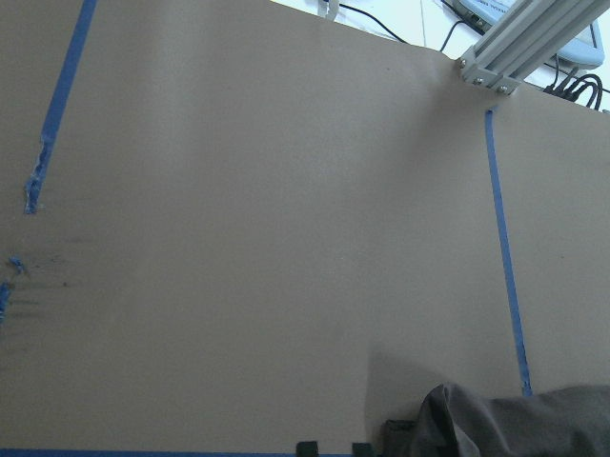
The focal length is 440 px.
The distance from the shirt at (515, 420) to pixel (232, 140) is 31.8 cm.
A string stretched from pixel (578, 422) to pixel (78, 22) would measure 51.7 cm.
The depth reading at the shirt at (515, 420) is 34.9 cm.
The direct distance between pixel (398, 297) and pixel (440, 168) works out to 14.6 cm.
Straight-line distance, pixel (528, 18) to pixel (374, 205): 22.5 cm.
